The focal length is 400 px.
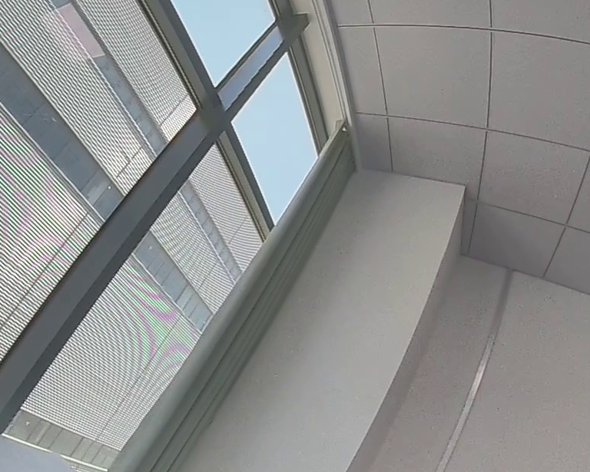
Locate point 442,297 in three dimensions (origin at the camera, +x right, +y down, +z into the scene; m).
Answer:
(1.092, 0.421, 2.982)

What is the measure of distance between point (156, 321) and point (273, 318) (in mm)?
865

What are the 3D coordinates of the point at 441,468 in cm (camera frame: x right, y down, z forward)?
(102.6, 141.8, 235.5)

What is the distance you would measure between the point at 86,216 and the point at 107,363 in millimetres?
629

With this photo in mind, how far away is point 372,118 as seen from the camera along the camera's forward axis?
2.761 m

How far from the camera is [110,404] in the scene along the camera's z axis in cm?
150.5

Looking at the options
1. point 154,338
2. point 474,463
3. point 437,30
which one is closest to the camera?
point 154,338

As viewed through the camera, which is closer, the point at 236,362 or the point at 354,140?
the point at 236,362

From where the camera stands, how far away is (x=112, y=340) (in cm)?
147.2

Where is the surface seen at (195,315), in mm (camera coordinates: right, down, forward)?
(-492, 402, 1950)

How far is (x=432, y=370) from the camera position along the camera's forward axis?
9.142 feet

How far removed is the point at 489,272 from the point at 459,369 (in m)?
0.857

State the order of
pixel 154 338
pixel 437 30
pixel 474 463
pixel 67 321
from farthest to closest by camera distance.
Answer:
pixel 474 463 > pixel 437 30 > pixel 154 338 > pixel 67 321

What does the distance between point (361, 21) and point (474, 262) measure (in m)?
2.031

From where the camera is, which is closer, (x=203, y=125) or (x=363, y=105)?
(x=203, y=125)

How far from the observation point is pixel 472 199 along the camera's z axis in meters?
2.839

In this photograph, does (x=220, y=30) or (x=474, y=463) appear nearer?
(x=220, y=30)

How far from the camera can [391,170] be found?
3054 mm

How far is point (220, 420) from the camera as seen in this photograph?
2023 mm

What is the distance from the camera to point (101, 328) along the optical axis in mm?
1408

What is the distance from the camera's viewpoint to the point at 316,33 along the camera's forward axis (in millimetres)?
2385

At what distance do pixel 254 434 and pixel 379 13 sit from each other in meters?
2.321

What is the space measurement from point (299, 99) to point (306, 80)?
5.51 inches
